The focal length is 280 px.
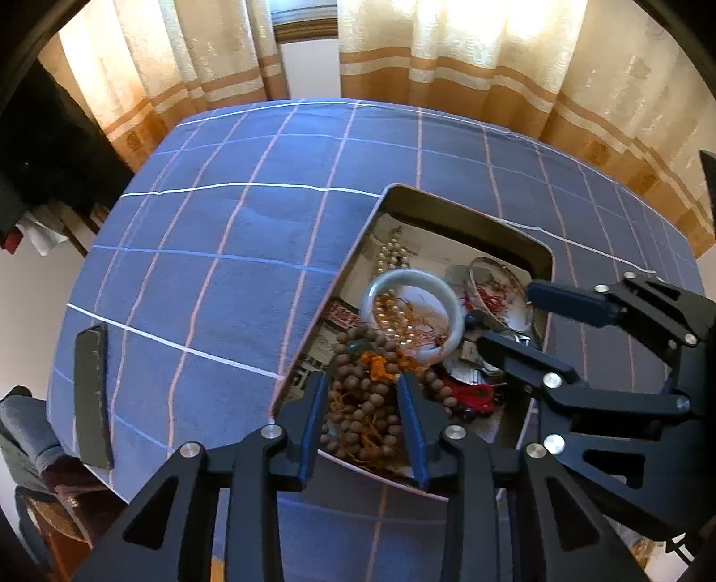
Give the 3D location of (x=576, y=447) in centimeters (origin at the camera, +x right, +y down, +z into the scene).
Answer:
(7.0, 4.5, 6.0)

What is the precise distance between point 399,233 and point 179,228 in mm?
235

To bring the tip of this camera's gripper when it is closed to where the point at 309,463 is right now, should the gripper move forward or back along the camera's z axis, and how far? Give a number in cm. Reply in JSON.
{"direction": "back", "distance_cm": 5.8}

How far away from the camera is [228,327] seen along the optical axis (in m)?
0.206

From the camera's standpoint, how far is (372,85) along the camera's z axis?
20.95 inches

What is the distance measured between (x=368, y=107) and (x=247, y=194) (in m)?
0.217

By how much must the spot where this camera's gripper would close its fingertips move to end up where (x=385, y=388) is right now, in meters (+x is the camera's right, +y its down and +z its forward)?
(0.014, 0.011, 0.021)

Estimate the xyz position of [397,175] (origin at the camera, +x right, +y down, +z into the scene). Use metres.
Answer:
(0.038, -0.140, 0.265)

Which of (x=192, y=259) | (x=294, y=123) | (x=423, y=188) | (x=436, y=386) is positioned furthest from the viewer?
(x=294, y=123)

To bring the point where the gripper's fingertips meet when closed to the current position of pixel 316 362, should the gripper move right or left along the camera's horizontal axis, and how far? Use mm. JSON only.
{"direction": "left", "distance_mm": 31}

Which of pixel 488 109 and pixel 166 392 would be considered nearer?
pixel 166 392

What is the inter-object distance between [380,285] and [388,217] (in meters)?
0.083

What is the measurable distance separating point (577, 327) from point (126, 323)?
450mm

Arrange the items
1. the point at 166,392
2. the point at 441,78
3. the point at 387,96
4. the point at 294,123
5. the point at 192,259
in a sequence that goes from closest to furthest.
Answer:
the point at 166,392 < the point at 192,259 < the point at 294,123 < the point at 441,78 < the point at 387,96

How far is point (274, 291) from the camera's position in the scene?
218 mm

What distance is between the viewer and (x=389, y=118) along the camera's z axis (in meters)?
0.303

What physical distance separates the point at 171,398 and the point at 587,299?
29.6 cm

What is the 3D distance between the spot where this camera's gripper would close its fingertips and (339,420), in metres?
0.040

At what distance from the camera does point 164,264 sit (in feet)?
0.755

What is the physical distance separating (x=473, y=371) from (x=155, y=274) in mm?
310

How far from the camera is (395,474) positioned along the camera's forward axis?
0.537ft

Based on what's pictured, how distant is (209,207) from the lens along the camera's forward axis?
0.255 meters

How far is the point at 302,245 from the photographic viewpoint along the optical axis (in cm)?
23.3

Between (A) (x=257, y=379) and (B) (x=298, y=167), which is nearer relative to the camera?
(A) (x=257, y=379)

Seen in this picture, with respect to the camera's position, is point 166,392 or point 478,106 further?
point 478,106

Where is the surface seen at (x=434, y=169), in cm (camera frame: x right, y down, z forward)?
(8.2, -15.3, 27.0)

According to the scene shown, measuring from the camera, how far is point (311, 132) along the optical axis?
0.966 ft
